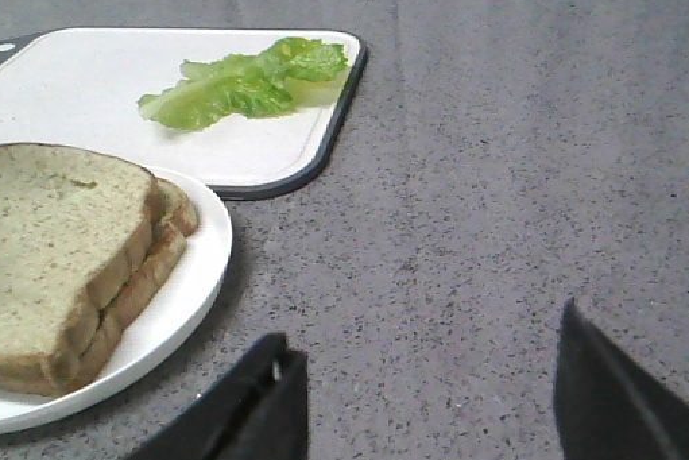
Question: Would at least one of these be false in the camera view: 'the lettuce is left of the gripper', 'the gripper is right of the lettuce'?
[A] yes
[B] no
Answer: [B] no

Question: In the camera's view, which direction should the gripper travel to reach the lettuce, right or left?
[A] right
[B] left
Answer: [B] left

